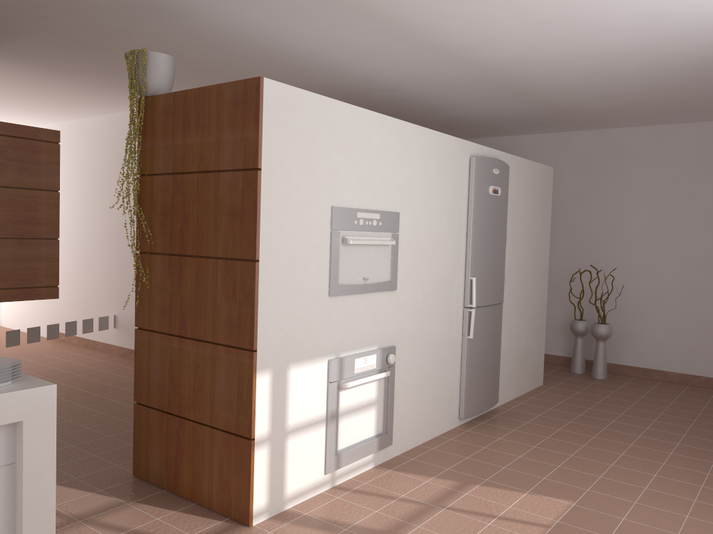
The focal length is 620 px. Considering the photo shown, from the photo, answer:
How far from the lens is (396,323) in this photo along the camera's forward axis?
12.0 ft

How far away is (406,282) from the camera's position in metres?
3.71

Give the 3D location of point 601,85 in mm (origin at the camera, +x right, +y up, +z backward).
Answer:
(1828, 1351, -4598)

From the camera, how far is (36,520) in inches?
79.8

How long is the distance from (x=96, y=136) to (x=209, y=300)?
448 cm

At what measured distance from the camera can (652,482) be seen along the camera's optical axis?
3.45 m

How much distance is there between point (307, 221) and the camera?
2963mm

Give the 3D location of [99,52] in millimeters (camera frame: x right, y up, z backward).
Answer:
(-1724, 1443, -4149)

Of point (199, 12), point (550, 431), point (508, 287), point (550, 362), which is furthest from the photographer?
point (550, 362)

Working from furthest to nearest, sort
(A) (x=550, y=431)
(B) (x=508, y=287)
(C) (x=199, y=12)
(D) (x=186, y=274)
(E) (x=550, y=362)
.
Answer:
(E) (x=550, y=362)
(B) (x=508, y=287)
(A) (x=550, y=431)
(C) (x=199, y=12)
(D) (x=186, y=274)

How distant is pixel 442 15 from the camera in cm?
325

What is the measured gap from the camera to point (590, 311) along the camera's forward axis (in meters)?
6.45

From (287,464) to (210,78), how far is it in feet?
10.2

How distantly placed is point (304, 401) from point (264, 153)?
1.21 metres

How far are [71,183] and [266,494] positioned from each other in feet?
17.3

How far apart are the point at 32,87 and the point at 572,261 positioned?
5.42 metres

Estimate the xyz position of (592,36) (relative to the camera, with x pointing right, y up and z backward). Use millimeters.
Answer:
(1342, 1310, -3505)

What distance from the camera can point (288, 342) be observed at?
2.90 m

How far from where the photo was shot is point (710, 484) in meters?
3.44

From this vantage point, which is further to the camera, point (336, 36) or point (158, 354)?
point (336, 36)

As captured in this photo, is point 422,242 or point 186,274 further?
point 422,242

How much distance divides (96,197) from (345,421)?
4.55 metres
